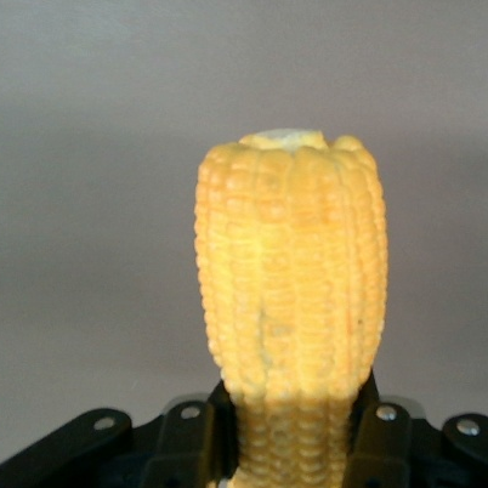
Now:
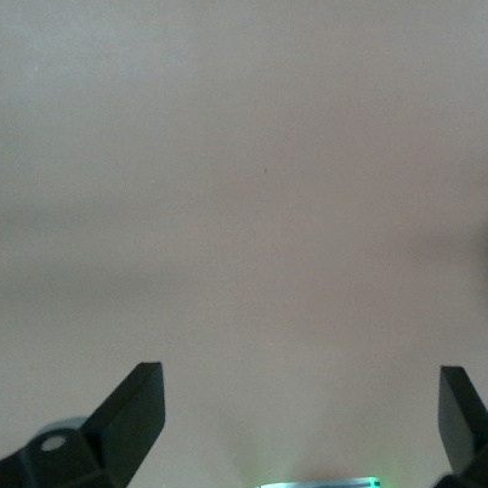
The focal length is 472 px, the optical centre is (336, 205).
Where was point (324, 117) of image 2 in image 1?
[437, 335]
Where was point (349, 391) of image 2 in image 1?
out of view
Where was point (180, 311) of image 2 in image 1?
out of view
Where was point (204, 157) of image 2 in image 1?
hidden
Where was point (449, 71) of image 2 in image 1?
out of view
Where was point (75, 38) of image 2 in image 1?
[36, 149]
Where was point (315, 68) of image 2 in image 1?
[440, 262]
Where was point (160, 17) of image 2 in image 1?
[193, 140]
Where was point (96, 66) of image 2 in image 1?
[66, 199]
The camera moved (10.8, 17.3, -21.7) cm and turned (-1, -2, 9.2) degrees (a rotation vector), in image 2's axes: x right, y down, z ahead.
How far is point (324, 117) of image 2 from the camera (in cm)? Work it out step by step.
Same point in image 1: (437, 335)
Lens distortion: small
Without the rotation = (437, 335) rotated by (1, 2, -9.2) degrees = (473, 308)
Parallax in y = 308 - 117 = 191 px
Pixels from centre = 308 - 205 = 103 px
Depth = (focal length * move down - pixels from centre * move ahead) / parallax = (472 * 17.3 - 103 * (-21.7)) / 191 = (8165.6 - (-2235.1)) / 191 = 10400.7 / 191 = 54.5 cm
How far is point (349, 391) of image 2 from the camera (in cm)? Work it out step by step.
Same point in image 1: out of view, so can't triangulate
Depth by eye: about 64.5 cm
